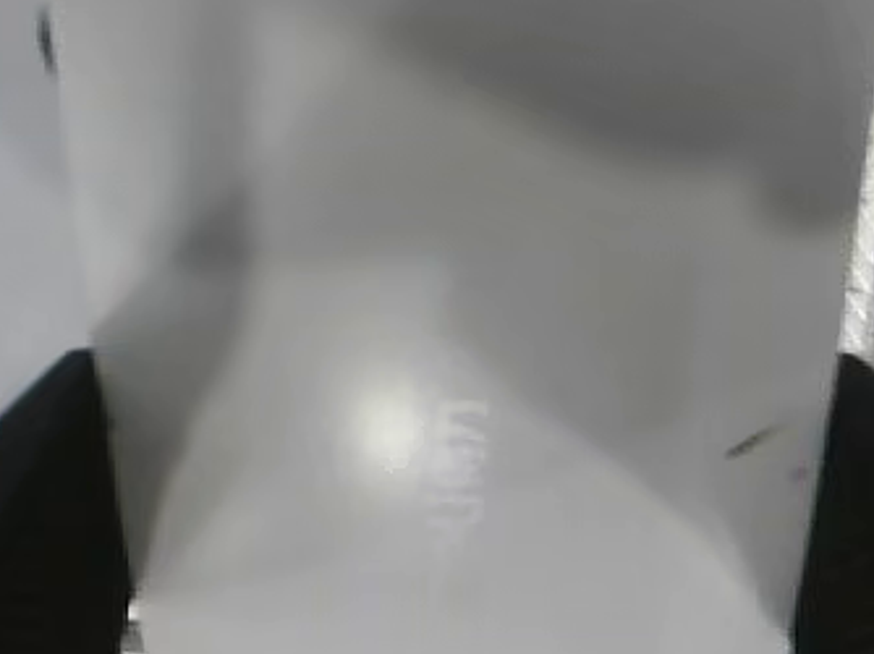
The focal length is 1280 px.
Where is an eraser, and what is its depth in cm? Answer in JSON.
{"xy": [464, 239], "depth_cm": 9.6}
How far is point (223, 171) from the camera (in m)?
0.095
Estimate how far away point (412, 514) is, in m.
0.108
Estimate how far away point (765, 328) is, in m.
0.099
